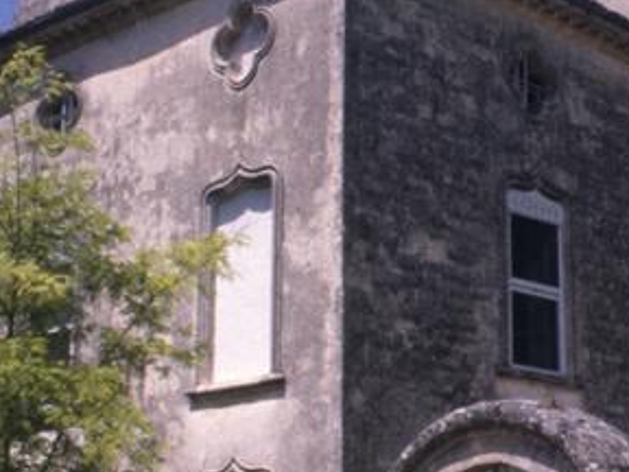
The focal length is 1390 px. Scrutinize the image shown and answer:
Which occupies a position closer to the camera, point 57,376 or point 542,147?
point 57,376

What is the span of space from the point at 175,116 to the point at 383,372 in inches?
177

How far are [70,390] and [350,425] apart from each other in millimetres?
2722

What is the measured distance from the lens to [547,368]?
16.0 meters

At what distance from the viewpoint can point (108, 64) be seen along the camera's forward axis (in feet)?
59.1

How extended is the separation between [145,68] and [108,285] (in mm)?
3464

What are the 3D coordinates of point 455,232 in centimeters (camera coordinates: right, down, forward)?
(155, -4, 1525)

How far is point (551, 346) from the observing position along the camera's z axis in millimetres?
16168

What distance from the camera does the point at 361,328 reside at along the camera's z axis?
14.1m

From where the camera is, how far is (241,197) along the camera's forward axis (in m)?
15.8

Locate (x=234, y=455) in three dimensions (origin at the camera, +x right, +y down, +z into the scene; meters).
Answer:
(-0.83, 2.33, 14.88)

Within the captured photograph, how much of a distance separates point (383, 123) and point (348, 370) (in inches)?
109

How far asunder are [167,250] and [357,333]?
104 inches

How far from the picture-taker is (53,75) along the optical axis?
666 inches

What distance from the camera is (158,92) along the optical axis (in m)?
17.2

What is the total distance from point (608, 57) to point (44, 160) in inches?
287

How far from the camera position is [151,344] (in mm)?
14674

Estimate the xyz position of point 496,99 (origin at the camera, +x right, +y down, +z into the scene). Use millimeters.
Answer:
(2117, -1588, 16082)

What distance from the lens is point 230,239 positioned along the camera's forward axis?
1522 centimetres
